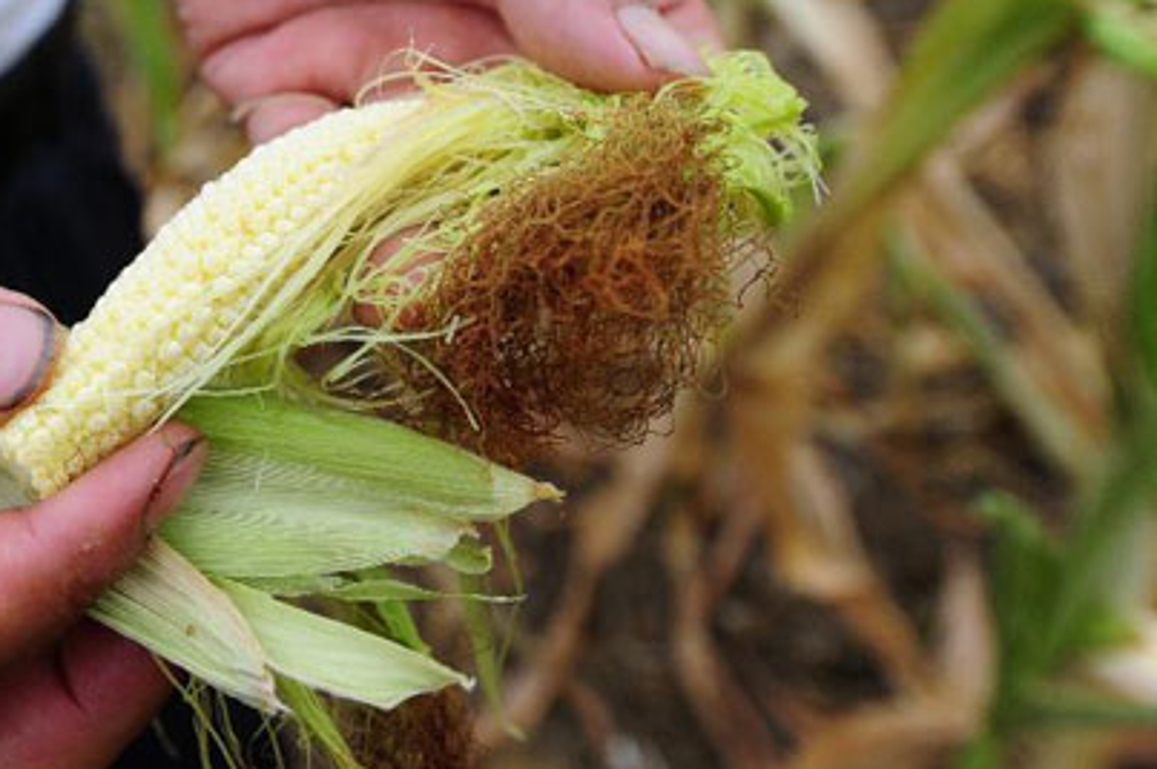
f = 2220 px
1. Estimate the brown corn silk at pixel column 581, row 294's real width, not how big it looks in the image. [mm] Number only.
44
2. What distance separates the corn cob at pixel column 185, row 296 from the camera in mm? Number only.
365
3. What is the distance between the camera and the brown corn silk at pixel column 581, row 294 in mm? Number only.
364
4. Report the point-to-point distance between the brown corn silk at pixel column 581, row 294 and the green husk leaf at pixel column 357, row 457. [mm] Number only.
46
